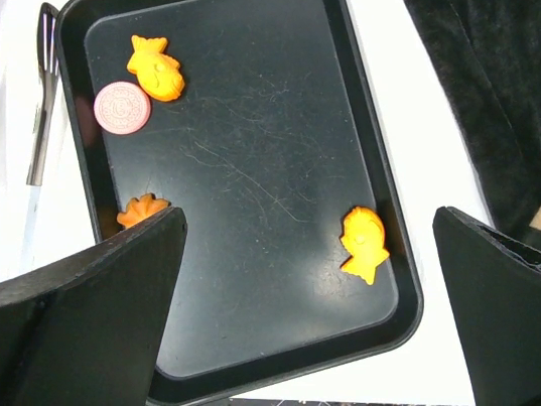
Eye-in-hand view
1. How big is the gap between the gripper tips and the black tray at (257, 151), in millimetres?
About 232 millimetres
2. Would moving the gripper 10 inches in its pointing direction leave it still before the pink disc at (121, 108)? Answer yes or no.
No
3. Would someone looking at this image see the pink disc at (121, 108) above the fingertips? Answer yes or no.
Yes
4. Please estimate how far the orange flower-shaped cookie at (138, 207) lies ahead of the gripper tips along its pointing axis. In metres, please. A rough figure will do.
About 0.12 metres
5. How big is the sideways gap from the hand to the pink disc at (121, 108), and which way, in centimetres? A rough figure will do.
16 centimetres left
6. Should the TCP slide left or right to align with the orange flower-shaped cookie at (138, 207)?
Left
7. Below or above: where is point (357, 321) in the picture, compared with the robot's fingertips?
Below
